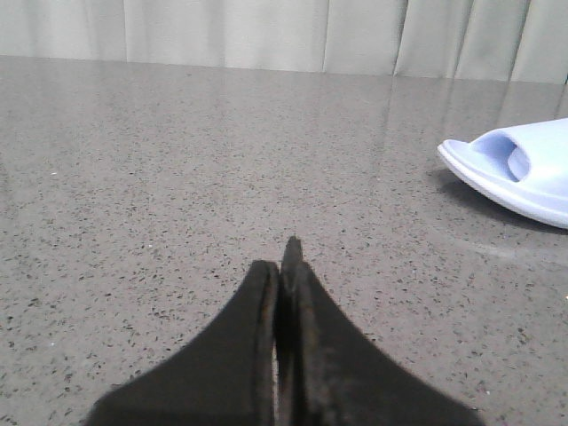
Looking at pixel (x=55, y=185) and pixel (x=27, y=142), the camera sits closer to pixel (x=55, y=185).
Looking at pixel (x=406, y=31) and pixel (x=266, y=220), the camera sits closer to pixel (x=266, y=220).
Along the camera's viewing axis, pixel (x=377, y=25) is 69 cm out.
